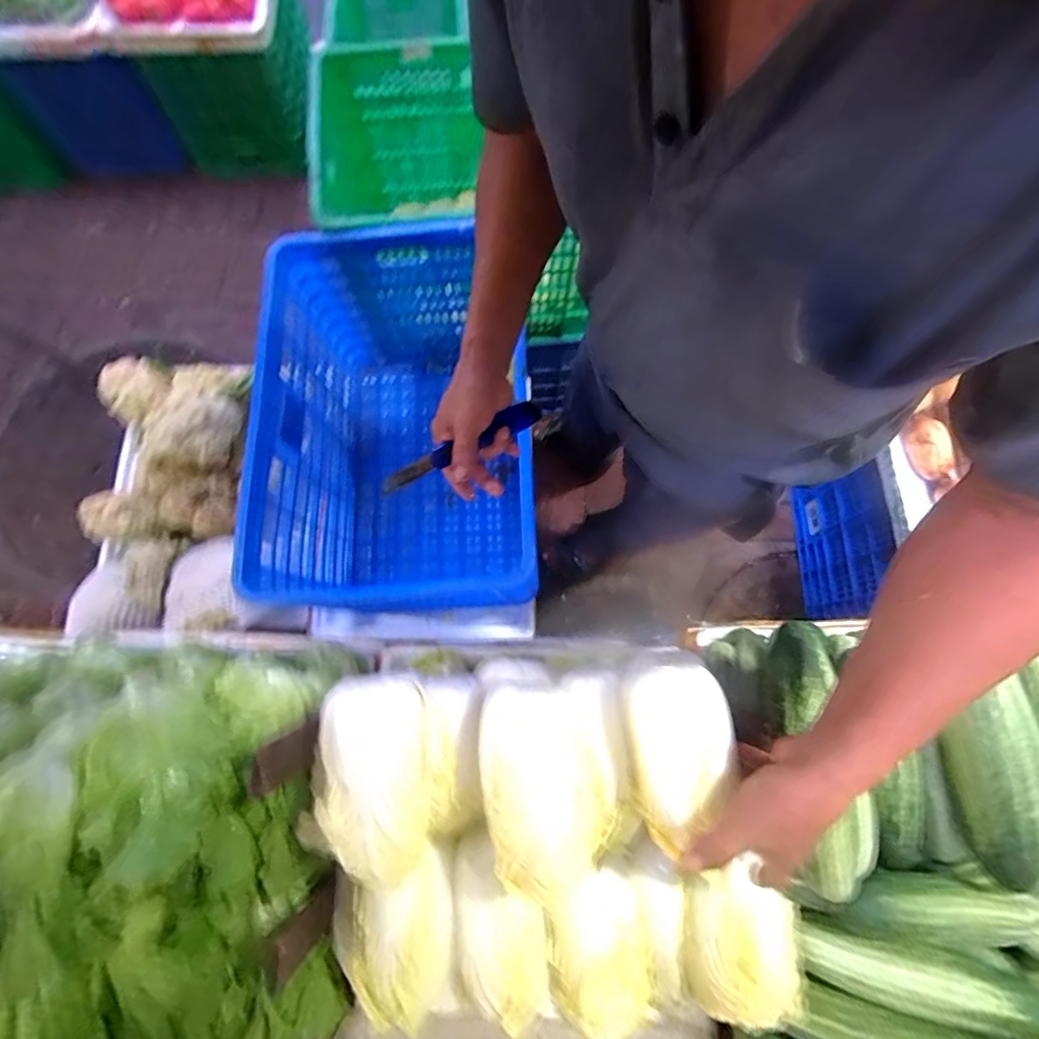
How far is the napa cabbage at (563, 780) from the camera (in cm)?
45.7
